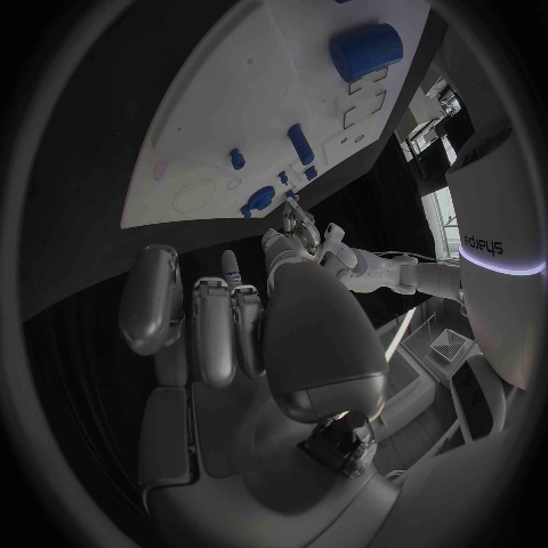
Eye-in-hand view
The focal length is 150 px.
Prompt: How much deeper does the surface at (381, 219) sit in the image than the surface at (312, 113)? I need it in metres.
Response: 1.077 m

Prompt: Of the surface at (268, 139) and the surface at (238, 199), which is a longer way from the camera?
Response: the surface at (238, 199)

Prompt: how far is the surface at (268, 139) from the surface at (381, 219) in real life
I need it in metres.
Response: 1.562 m

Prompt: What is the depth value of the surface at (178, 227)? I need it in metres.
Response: 0.235 m

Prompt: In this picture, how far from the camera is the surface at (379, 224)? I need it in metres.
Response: 1.235 m

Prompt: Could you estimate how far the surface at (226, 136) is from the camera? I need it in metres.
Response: 0.111 m

